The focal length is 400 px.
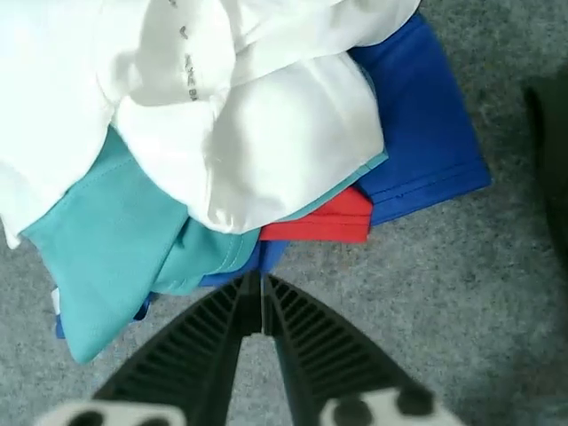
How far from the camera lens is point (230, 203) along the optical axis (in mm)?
186

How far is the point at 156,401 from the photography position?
7.8cm

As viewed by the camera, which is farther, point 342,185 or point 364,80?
point 342,185

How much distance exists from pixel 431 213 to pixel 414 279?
4.3 cm

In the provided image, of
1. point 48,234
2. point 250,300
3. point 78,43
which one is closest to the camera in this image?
point 250,300

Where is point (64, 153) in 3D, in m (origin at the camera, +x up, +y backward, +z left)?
(0.027, -0.179, 0.097)

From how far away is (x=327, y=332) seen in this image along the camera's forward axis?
0.099 m

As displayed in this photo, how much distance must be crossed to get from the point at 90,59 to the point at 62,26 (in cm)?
1.5

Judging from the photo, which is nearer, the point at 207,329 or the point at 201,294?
the point at 207,329

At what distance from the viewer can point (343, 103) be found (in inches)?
7.72

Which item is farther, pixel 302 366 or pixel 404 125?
pixel 404 125

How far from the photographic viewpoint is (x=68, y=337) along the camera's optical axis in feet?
0.702

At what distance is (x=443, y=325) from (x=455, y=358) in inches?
0.89

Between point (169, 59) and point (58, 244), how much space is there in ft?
0.365

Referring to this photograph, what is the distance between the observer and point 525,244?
243 millimetres

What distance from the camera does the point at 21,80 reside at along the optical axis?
160 millimetres

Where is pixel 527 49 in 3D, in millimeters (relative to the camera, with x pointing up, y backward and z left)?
(95, -232, -142)

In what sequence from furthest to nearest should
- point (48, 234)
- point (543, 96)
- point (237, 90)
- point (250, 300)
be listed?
1. point (543, 96)
2. point (48, 234)
3. point (237, 90)
4. point (250, 300)

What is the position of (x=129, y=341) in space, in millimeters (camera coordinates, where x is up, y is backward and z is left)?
(-94, -298, 113)

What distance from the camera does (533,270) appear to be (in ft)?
0.800

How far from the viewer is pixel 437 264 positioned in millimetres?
253

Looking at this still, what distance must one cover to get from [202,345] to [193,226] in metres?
0.117

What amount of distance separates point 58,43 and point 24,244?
213 mm
